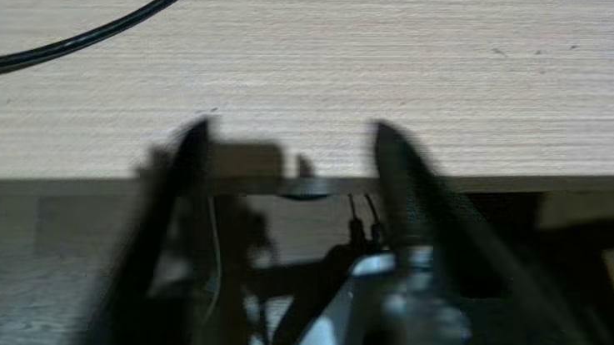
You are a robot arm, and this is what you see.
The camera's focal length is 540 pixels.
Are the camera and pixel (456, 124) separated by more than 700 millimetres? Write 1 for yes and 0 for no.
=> 0
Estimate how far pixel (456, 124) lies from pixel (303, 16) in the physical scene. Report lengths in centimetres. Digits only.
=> 9.4
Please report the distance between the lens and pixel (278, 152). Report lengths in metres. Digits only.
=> 0.261
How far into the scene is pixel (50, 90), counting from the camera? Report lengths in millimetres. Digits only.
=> 255
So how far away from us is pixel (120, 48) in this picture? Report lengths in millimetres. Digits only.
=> 264
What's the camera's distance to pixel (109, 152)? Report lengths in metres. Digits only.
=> 0.251
